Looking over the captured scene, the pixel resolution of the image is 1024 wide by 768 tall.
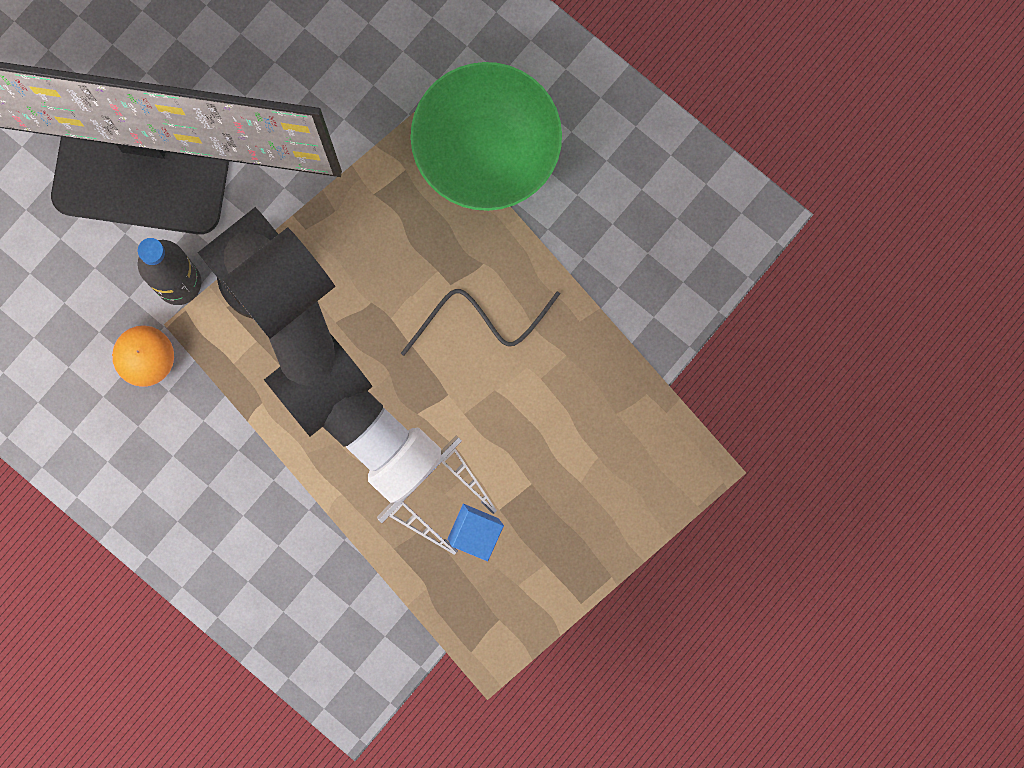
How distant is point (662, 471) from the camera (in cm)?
292.2

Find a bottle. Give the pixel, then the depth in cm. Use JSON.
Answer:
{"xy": [168, 271], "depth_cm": 278.3}

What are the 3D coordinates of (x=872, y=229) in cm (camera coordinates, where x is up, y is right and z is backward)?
(24.1, 56.2, -357.4)

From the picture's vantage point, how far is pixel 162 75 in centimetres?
298.5

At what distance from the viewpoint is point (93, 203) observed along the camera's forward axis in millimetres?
2955

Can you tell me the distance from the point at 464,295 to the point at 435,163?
0.571 ft

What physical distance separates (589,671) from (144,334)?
98.0 centimetres

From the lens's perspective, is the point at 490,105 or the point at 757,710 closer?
the point at 490,105

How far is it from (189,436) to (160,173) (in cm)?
34.3

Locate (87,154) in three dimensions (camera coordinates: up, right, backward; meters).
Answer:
(0.297, -0.549, -2.962)

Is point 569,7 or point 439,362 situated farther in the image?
point 569,7

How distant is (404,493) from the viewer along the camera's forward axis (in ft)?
8.325

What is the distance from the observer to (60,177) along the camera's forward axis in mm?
2959

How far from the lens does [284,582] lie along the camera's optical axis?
2906 mm

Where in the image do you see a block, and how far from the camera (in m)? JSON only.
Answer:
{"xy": [475, 532], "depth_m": 2.569}

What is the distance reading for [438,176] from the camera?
293.9 centimetres

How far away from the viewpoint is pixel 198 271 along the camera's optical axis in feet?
9.657

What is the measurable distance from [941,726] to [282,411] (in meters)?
1.197

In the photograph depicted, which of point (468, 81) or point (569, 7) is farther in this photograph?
point (569, 7)
